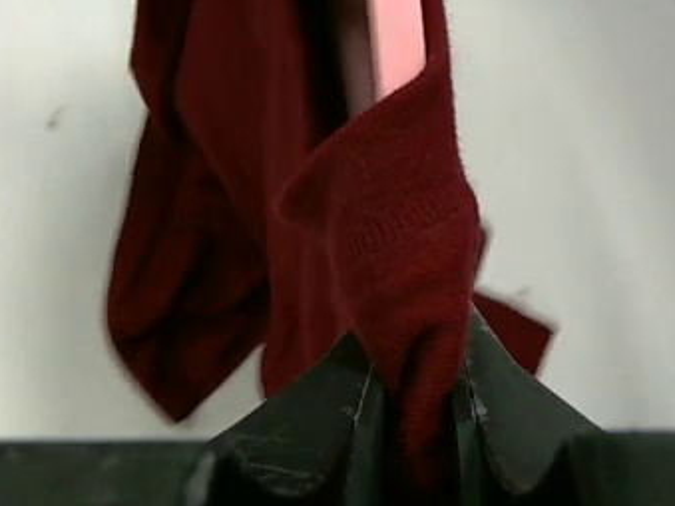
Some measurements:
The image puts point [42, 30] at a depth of 59.4 centimetres.
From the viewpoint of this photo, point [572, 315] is 56.8 centimetres away.
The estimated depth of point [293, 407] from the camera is 9.4 centimetres.
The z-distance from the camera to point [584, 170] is 61.6 centimetres.
